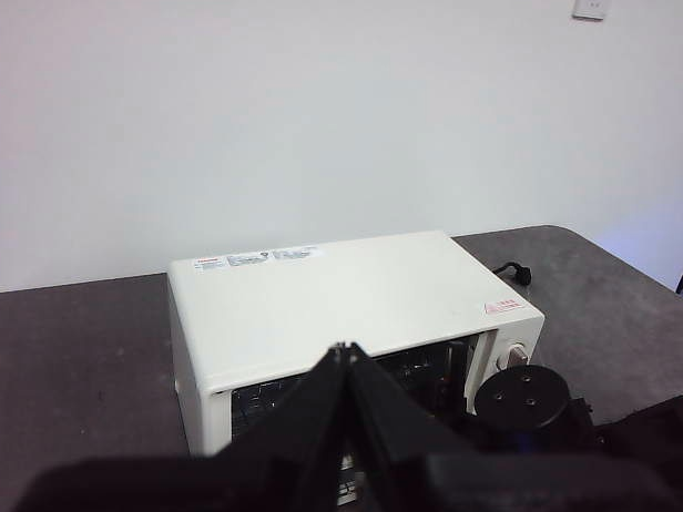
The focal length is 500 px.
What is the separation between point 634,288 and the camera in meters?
0.999

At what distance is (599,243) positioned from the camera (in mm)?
1353

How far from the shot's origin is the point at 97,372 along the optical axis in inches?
26.05

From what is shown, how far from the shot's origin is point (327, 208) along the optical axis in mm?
964

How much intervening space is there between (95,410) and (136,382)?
5.9cm

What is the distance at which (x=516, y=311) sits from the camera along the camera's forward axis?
1.758 feet

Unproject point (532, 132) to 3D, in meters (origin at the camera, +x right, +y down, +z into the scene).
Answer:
(0.404, -0.262, 1.066)

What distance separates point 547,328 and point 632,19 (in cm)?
66.2

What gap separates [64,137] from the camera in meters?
0.723

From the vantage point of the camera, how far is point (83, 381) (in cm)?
64.6

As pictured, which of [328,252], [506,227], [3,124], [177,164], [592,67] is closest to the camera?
[328,252]

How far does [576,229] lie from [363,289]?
944mm

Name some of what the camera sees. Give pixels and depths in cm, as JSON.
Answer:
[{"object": "oven", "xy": [337, 295], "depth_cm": 52.8}]

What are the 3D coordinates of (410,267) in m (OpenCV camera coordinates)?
(0.082, 0.014, 0.595)

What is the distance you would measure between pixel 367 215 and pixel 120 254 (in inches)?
18.09

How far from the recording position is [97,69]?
69.7cm

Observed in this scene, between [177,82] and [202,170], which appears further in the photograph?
[202,170]

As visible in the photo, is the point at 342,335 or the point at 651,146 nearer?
the point at 342,335
